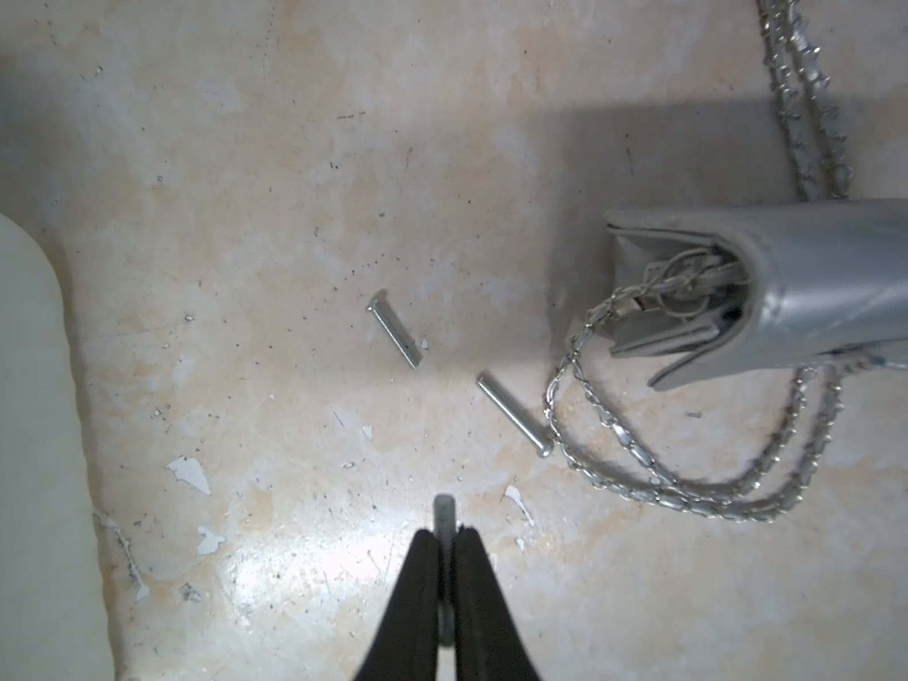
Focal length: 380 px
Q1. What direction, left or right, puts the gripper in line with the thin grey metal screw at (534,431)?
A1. Right

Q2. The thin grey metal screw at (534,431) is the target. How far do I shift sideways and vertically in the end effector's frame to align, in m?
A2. Right 0.046 m, then down 0.021 m

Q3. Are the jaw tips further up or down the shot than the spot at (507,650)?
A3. Up

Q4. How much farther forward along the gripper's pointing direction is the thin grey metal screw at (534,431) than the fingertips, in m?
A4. 0.069 m

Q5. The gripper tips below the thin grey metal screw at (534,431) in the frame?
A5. Yes

